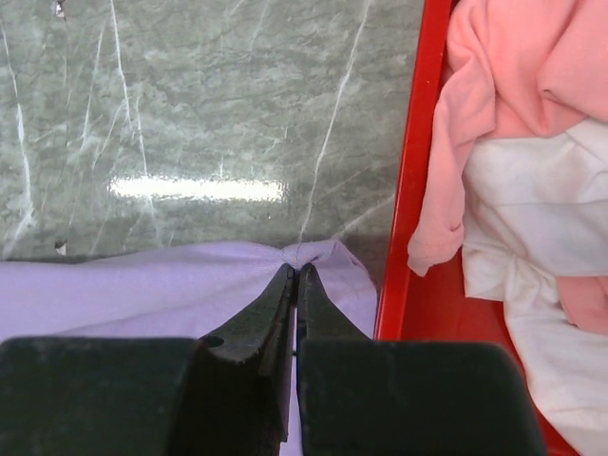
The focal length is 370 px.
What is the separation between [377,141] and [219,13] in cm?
15.7

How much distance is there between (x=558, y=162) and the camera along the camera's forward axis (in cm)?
21.3

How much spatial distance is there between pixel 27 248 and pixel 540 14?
1.335 ft

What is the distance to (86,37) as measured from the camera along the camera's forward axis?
0.30m

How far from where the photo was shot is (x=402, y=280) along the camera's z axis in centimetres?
21.0

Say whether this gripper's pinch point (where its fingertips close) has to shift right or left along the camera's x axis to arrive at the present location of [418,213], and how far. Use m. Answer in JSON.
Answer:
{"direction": "right", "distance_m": 0.064}

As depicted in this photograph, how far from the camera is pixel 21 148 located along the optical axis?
0.31 meters

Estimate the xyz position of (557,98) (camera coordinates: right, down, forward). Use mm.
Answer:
(129, -67, 194)

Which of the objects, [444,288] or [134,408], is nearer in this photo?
[134,408]

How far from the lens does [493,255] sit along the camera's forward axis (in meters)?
0.26

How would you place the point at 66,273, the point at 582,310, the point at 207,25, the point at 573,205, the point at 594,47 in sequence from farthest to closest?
1. the point at 66,273
2. the point at 207,25
3. the point at 582,310
4. the point at 573,205
5. the point at 594,47

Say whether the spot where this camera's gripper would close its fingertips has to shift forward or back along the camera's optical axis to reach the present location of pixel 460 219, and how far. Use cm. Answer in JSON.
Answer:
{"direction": "forward", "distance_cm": 4.3}

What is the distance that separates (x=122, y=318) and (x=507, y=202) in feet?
1.01

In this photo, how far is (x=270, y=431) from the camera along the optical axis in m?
0.07

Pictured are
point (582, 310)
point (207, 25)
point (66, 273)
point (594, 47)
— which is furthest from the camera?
point (66, 273)

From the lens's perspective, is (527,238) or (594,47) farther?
(527,238)

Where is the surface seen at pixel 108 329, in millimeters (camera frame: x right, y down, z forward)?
(-171, 87, 312)

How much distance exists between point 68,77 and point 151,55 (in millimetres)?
74

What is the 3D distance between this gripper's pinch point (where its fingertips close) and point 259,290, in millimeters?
149

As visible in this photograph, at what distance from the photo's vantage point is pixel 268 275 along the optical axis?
0.29 meters

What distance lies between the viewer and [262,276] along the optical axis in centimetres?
28.9

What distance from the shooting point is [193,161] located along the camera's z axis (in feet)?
0.97

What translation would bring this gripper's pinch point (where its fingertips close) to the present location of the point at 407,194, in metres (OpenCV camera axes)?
(0.058, -0.036, 0.057)

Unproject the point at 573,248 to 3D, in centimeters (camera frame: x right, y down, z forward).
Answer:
(15.5, 1.3, 21.8)

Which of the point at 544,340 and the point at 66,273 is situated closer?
the point at 544,340

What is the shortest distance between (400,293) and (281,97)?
0.17m

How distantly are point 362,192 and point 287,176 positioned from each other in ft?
0.19
